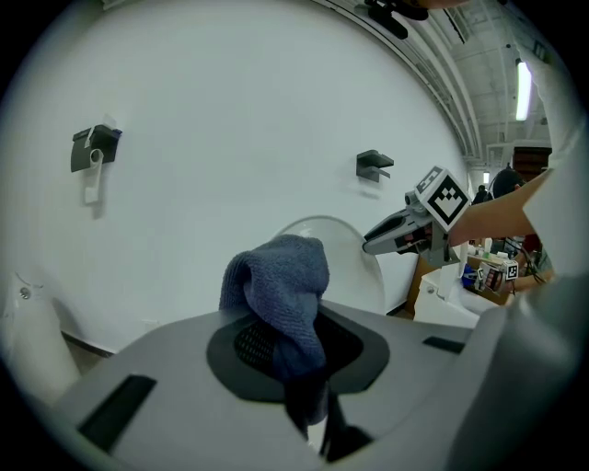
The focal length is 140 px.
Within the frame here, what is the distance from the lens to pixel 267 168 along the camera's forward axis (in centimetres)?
43.4

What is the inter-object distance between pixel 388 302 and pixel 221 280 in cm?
114.5

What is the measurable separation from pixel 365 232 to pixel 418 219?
50.1cm

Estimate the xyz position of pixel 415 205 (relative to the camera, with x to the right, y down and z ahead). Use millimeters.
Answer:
(206, -48, 190)

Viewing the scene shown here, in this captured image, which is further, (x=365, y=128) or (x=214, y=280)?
(x=365, y=128)

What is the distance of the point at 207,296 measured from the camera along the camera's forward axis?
430 millimetres

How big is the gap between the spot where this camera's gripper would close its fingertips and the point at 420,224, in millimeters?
202

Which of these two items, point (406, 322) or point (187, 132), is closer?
point (406, 322)

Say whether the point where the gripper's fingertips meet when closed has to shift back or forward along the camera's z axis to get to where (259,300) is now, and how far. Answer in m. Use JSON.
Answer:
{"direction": "back", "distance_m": 0.041}

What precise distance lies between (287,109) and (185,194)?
467 mm

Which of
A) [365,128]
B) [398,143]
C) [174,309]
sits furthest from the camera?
[398,143]

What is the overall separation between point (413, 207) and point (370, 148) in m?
0.571

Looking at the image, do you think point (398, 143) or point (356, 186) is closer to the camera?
point (356, 186)

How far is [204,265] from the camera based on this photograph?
1.354 feet

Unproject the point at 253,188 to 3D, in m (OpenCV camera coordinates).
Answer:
(-0.135, -0.148, 0.430)

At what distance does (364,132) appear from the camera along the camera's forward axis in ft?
1.824

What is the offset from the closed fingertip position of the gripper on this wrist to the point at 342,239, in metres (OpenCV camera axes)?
(0.083, -0.042, 0.144)

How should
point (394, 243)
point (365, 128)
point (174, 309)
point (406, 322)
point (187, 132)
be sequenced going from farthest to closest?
point (365, 128)
point (174, 309)
point (187, 132)
point (394, 243)
point (406, 322)

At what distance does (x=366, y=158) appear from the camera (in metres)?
0.537

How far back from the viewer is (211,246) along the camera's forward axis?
0.412 m

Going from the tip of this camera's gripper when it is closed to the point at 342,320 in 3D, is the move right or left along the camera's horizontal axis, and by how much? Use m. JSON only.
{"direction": "right", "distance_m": 0.020}

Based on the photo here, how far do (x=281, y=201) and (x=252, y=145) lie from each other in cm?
21.3

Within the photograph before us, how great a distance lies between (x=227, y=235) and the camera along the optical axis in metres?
0.427

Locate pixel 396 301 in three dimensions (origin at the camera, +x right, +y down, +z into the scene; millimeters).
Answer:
(847, 569, 942)

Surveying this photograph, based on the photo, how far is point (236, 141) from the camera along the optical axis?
380 mm

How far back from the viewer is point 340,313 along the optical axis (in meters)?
0.080

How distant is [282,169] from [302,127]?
193 millimetres
